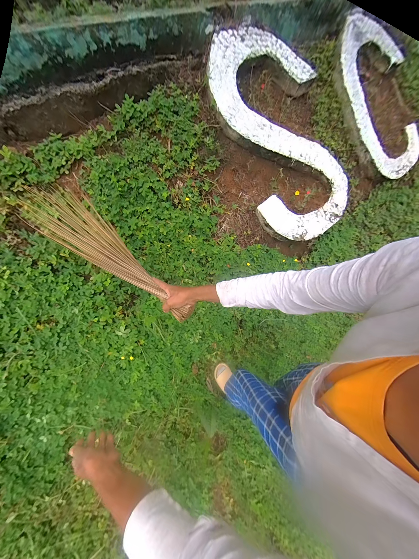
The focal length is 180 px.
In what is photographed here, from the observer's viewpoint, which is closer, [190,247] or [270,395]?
[270,395]

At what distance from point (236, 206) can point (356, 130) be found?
1.081 meters

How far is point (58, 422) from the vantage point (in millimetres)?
875

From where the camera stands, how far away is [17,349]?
800mm

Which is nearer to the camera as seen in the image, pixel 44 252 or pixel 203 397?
pixel 44 252

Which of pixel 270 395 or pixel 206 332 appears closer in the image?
pixel 270 395

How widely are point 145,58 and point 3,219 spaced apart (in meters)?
1.034

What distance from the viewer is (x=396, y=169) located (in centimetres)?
145.9

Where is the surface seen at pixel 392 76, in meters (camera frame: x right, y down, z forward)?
(1.396, -1.554, 1.392)

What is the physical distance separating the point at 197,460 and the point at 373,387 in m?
1.173

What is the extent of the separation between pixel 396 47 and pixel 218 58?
1440 millimetres

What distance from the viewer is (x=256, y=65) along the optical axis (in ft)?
3.593

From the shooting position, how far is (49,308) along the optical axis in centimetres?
83.5

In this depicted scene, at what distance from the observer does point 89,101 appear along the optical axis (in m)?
0.864

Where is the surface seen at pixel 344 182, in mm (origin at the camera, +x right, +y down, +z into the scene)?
(941, -674, 1271)

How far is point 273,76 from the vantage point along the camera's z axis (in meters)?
1.087

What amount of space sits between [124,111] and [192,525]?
1.390m

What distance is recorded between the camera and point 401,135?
4.872 feet

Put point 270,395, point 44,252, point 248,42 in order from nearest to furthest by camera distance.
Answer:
point 270,395
point 44,252
point 248,42

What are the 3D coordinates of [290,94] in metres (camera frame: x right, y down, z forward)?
(0.493, -1.120, 1.103)

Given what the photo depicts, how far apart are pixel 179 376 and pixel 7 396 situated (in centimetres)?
75.8

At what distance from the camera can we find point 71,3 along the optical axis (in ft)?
2.719

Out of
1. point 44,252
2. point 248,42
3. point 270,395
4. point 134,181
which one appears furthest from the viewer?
point 248,42
